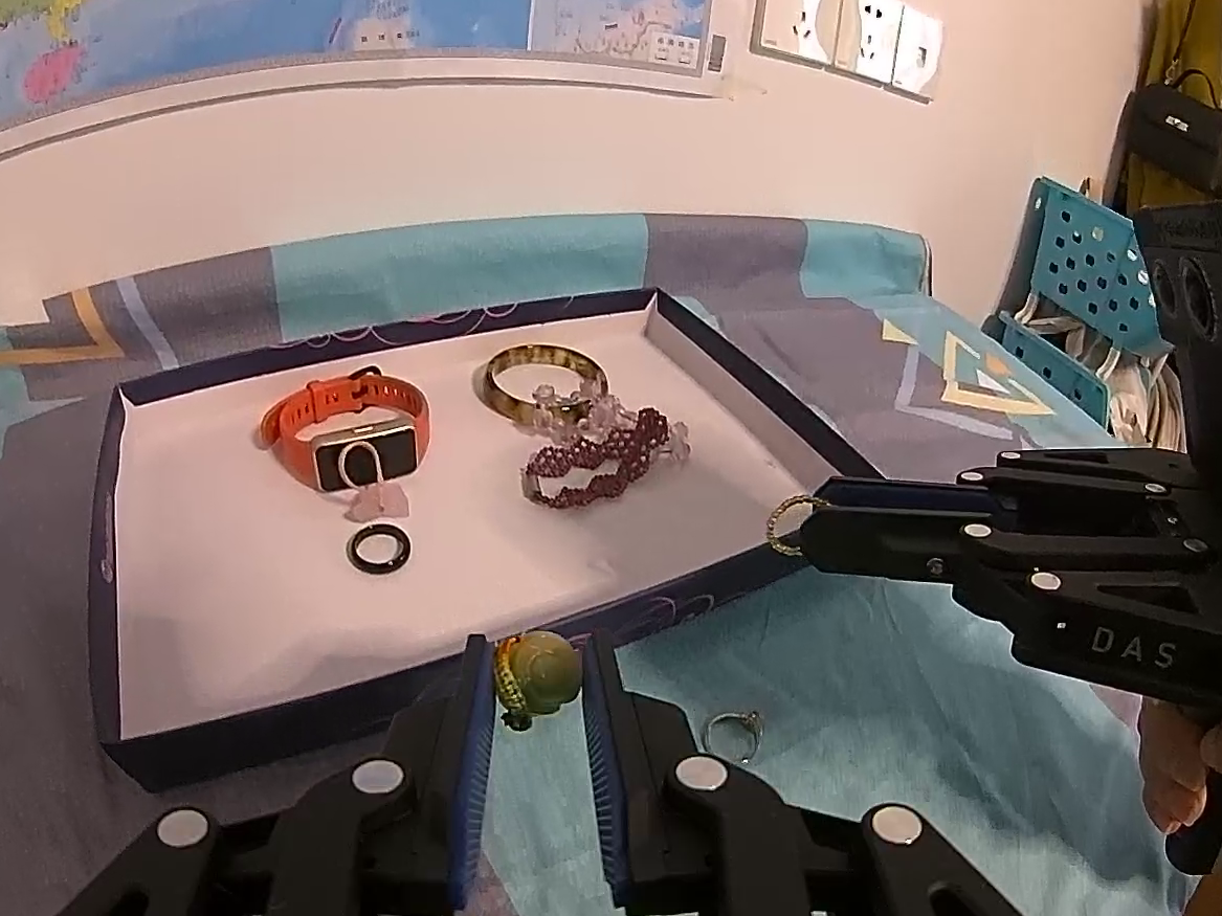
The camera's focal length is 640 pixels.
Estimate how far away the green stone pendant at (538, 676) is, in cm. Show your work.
Physical span ≈ 1.7 cm
Endpoints: (538, 630), (538, 717)
Apparent span = 717 - 630 = 87 px
Depth = focal length × physical span / apparent span = 640 × 1.7 / 87 = 12.5 cm
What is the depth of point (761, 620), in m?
0.224
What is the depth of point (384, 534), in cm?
23.7
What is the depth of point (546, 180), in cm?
39.0
